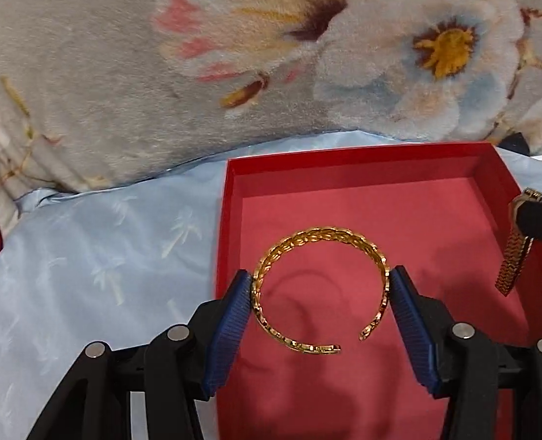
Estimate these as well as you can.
Query: Estimate the distance between the camera and the spot at (354, 152). Answer in cm.
Result: 23.4
Query: please estimate depth for the red tray @ (466, 171)
Answer in cm.
Result: 24.8
Query: For this image, determine the depth of the spot at (418, 395). Answer in cm.
Result: 16.2
Query: Depth to the floral grey blanket @ (319, 24), please. Answer in cm.
Result: 20.8
Query: distance from camera to the spot at (354, 204)? Answer in cm.
Result: 25.8
